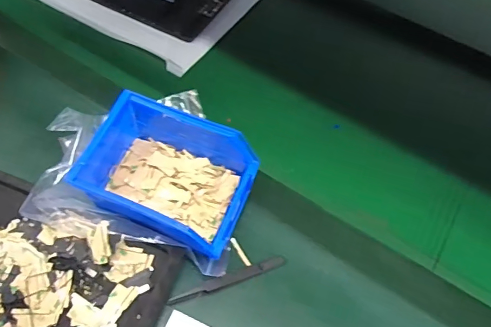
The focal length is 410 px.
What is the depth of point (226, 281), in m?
0.371
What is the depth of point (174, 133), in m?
0.357
